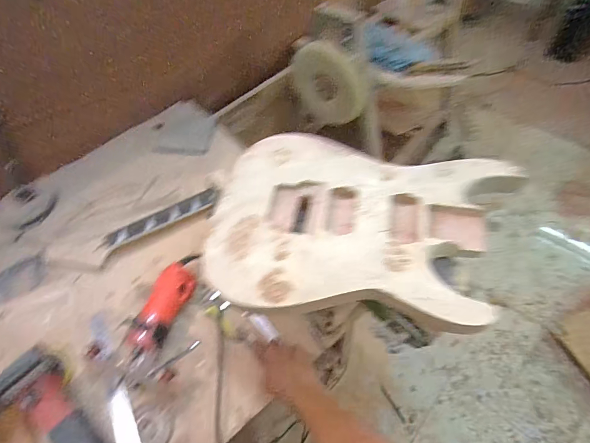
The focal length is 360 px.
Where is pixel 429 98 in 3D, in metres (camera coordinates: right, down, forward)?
(0.618, -0.566, 1.640)

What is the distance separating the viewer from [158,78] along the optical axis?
1097 millimetres

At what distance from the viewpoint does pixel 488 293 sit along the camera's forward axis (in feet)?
4.738

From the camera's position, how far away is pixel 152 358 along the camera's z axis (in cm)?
68.0

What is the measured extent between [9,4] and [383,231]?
0.911 meters

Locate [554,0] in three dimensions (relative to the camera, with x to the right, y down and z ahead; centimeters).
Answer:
(140.3, -119.7, 192.8)

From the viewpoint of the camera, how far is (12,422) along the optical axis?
0.617 m

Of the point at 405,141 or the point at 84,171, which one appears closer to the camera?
the point at 84,171

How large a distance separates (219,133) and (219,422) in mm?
743

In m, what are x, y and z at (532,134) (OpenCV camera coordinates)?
(1.131, -0.412, 1.692)

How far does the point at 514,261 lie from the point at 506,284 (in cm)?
9.9

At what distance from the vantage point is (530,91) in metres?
1.794

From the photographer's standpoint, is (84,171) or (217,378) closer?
(217,378)

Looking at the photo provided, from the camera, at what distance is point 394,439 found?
120.3 cm

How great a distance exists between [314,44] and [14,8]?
761 mm

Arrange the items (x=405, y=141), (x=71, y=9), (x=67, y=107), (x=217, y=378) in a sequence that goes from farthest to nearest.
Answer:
1. (x=405, y=141)
2. (x=67, y=107)
3. (x=71, y=9)
4. (x=217, y=378)

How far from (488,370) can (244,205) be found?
1.237 meters

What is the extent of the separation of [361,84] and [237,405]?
961 mm

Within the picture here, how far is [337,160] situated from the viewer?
555mm

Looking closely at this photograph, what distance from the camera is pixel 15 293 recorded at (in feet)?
2.627

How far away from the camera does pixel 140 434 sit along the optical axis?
2.052 feet

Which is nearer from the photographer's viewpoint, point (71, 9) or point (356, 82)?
point (71, 9)

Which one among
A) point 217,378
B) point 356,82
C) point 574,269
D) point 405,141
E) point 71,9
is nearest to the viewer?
point 217,378
